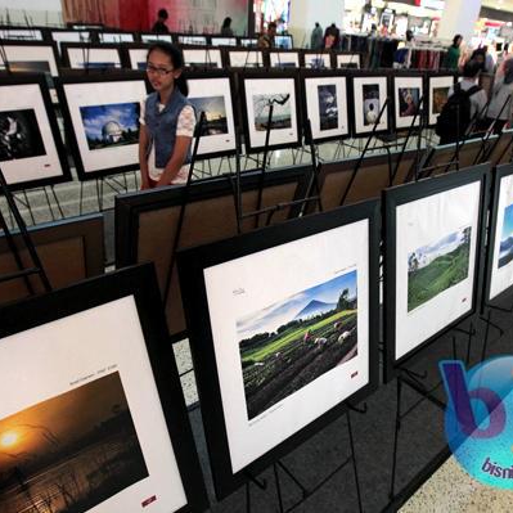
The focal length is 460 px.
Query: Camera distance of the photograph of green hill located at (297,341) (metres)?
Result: Estimated at 1.102 m.
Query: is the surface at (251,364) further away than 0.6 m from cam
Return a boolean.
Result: True
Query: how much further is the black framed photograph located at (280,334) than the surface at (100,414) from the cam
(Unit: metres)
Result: I'd say 0.192 m.
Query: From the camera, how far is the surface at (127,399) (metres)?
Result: Roughly 0.889 m.
